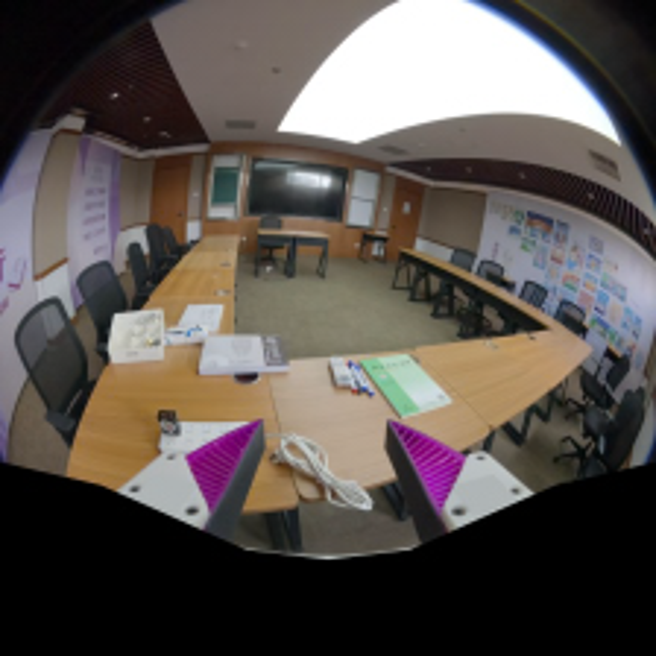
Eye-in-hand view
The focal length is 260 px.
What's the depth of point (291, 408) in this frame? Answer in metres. 0.65
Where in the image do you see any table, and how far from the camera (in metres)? (499, 376), 0.90m
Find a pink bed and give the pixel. no pink bed in this image
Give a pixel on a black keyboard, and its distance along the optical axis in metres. not in this picture
